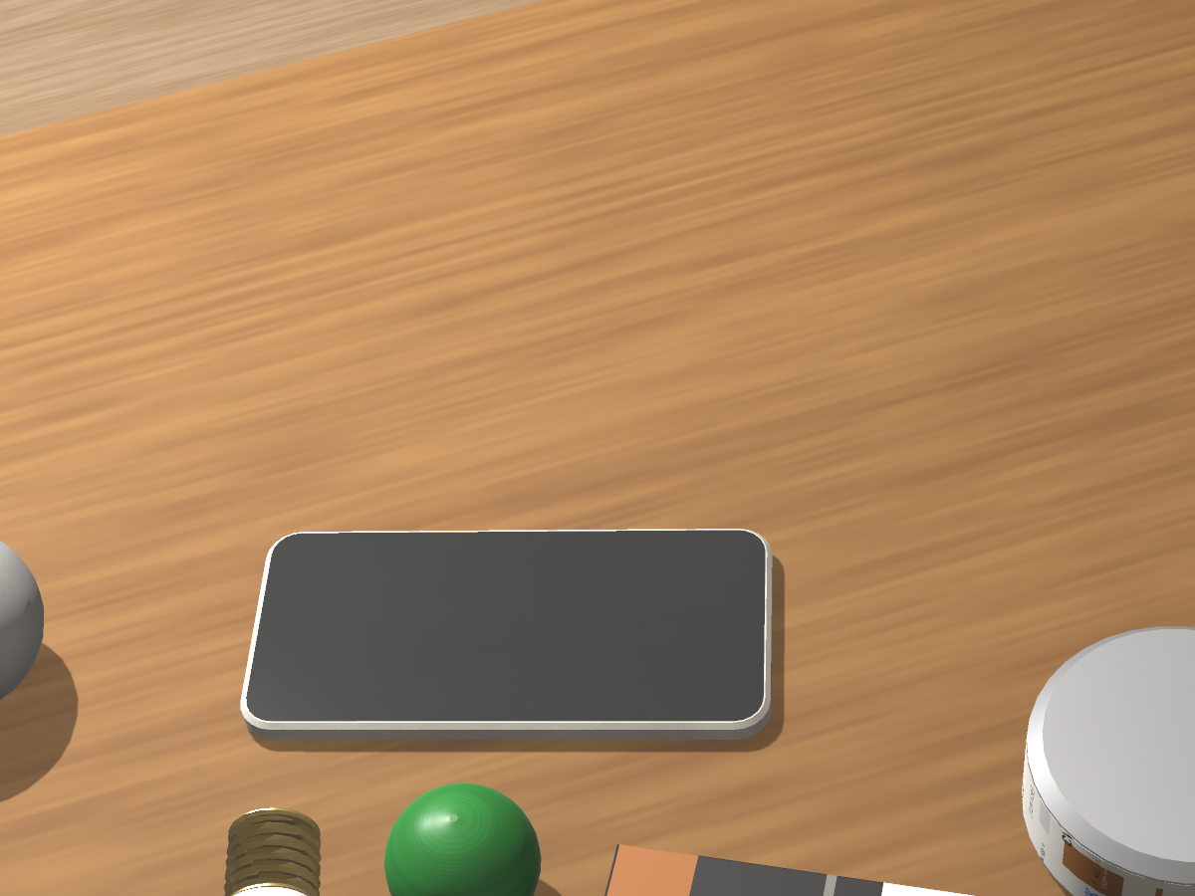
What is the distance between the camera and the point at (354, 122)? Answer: 37.2 inches
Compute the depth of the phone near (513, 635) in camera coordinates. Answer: 30.3 inches
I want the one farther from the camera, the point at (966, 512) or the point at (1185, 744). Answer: the point at (966, 512)
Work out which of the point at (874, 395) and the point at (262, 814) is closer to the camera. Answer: the point at (262, 814)
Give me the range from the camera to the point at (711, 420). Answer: 32.8 inches
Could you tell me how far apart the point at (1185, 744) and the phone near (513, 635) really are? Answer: 7.9 inches
